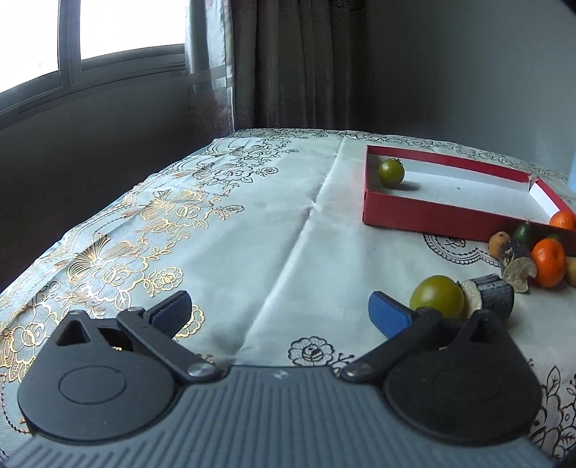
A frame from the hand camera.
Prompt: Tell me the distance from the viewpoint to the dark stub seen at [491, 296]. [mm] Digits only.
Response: 118

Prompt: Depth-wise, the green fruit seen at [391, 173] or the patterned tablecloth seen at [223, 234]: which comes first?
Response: patterned tablecloth

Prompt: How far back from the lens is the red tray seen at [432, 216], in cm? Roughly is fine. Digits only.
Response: 22

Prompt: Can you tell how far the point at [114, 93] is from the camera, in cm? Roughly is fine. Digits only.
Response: 57

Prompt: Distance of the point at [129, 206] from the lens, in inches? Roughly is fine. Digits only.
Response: 12

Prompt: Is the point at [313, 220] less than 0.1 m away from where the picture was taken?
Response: no

